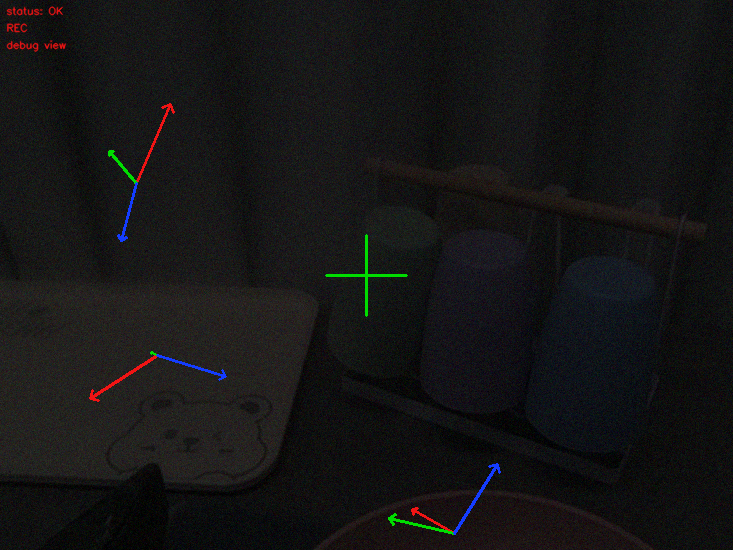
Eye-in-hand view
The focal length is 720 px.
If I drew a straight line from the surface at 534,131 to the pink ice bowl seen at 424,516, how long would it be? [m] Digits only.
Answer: 0.375
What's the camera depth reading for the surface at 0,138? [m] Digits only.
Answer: 0.638
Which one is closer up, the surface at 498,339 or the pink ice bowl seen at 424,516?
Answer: pink ice bowl seen at 424,516
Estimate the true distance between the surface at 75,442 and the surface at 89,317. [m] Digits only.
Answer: 0.187
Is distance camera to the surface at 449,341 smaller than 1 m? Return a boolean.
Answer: True
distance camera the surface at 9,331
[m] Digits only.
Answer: 0.678
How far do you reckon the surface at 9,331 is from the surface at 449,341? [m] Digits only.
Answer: 0.442
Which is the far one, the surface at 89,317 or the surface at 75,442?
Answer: surface at 89,317
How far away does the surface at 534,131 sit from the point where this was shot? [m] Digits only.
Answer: 0.612
